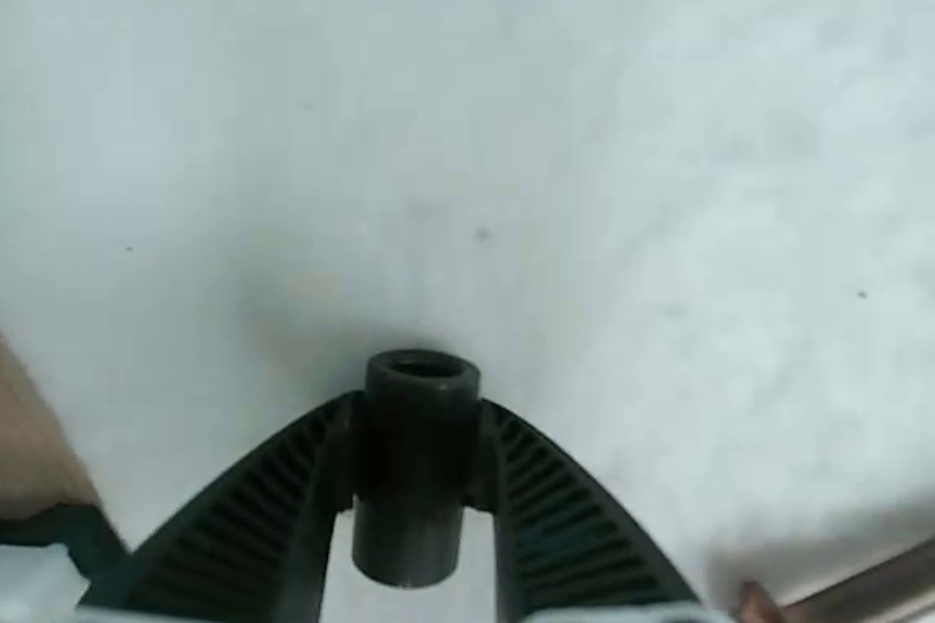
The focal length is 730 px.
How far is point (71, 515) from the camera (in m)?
0.13
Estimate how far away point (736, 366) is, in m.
0.12
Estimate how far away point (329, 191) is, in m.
0.12
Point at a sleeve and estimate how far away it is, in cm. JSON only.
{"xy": [418, 479], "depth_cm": 11.6}
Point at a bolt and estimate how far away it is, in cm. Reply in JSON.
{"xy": [846, 609], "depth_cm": 12.2}
